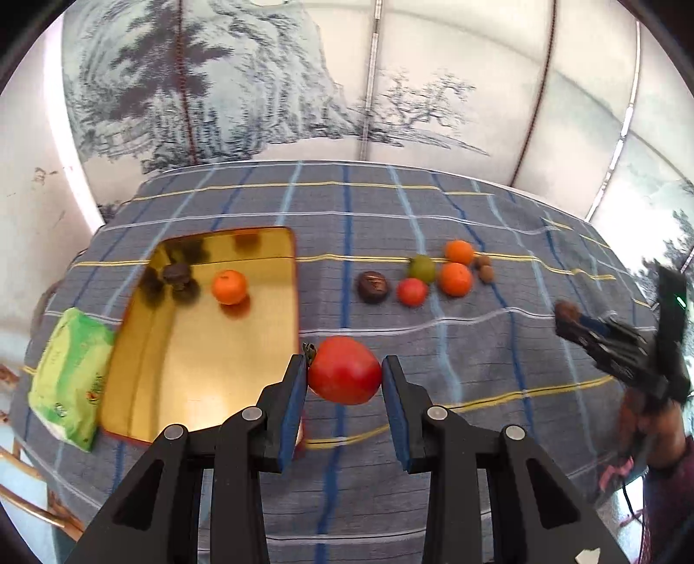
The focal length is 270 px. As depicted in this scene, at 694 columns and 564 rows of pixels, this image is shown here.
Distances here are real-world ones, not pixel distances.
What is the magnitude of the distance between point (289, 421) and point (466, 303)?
27.8 centimetres

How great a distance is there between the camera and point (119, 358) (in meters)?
0.174

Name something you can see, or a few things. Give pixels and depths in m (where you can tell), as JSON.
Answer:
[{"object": "green packet", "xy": [72, 382]}, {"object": "red tomato", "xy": [345, 375], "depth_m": 0.110}, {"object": "gold tray", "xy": [208, 369], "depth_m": 0.225}, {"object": "dark chestnut", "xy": [177, 273], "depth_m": 0.262}]

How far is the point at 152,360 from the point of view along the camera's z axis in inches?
8.64

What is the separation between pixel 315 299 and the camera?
29.1 cm

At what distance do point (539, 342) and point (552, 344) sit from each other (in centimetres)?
2.6

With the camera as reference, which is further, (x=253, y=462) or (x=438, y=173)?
(x=438, y=173)

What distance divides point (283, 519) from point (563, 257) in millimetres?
585

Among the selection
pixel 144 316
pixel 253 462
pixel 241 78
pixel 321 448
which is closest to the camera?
pixel 253 462

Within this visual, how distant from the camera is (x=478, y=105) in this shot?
1.742ft

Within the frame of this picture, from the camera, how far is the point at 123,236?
1.164ft

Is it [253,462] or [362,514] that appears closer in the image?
[253,462]

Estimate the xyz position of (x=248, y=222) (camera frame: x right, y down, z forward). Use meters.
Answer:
(-0.149, -0.111, 0.381)

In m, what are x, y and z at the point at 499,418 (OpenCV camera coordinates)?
(0.147, 0.118, 0.204)

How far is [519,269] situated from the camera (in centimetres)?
34.5

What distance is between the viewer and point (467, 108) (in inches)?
21.48

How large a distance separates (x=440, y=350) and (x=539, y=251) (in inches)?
13.20

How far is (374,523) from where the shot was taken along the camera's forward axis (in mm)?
147
